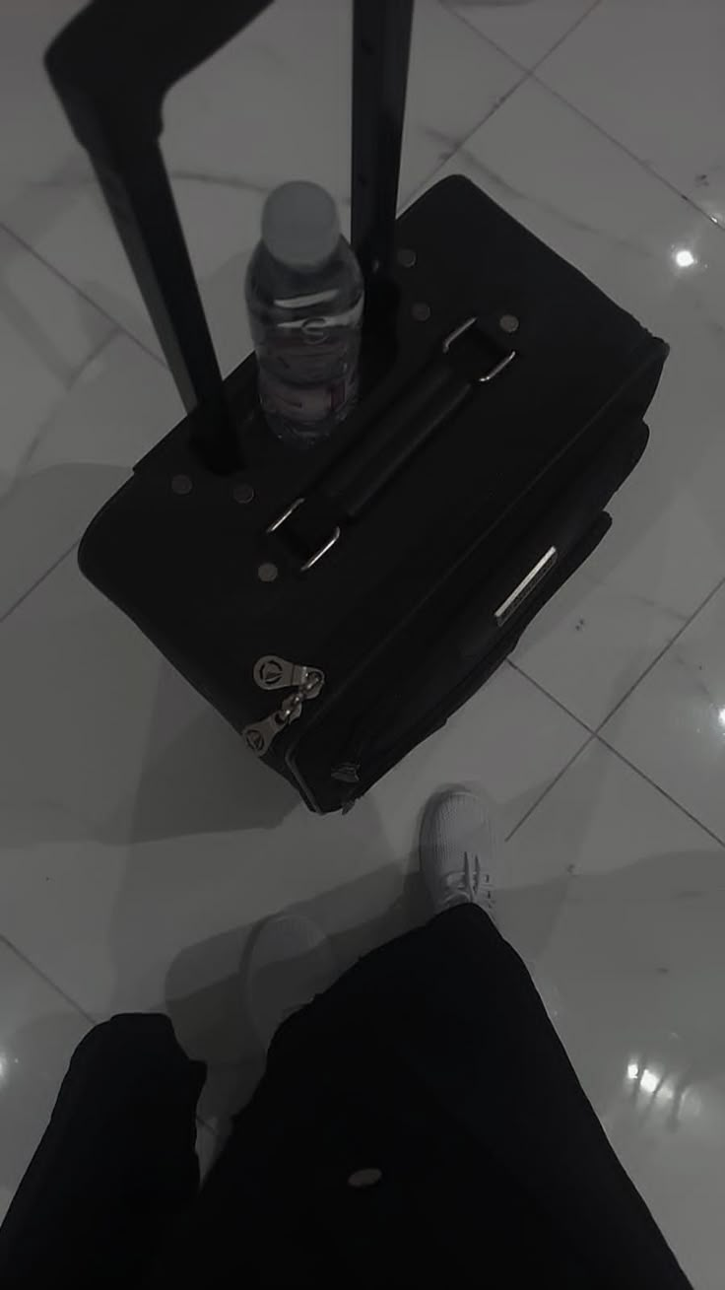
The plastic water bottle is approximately 0.057 m in width.
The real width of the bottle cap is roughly 0.041 m.
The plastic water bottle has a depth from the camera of 0.864 m.
